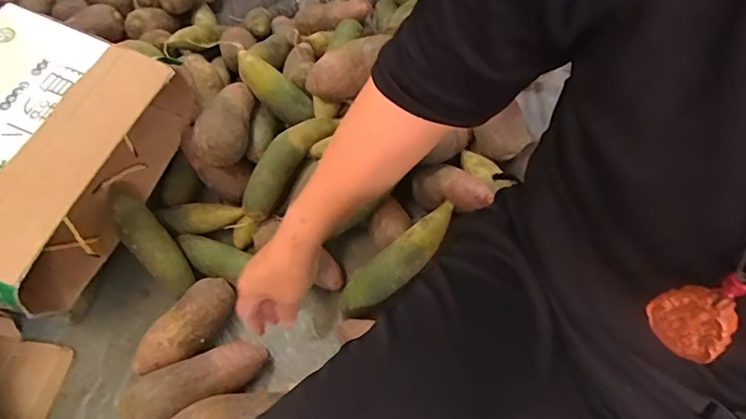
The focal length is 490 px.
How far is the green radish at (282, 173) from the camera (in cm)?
75.0
